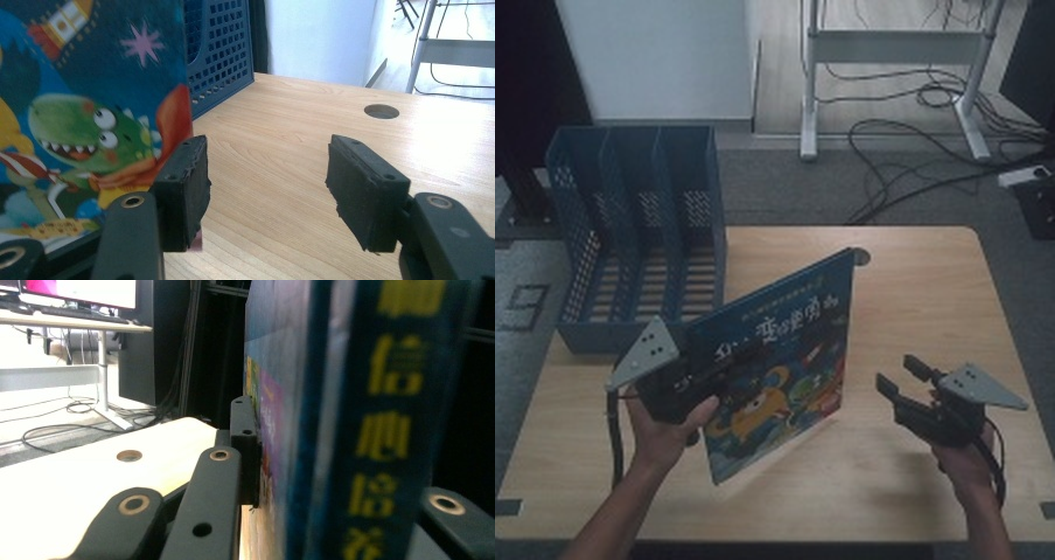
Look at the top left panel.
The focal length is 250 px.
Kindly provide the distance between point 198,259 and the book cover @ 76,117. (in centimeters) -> 14.3
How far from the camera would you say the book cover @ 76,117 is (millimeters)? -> 146
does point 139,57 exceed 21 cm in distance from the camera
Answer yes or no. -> No.
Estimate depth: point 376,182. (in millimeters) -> 70
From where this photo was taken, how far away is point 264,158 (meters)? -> 0.318
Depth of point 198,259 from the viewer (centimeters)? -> 21.1
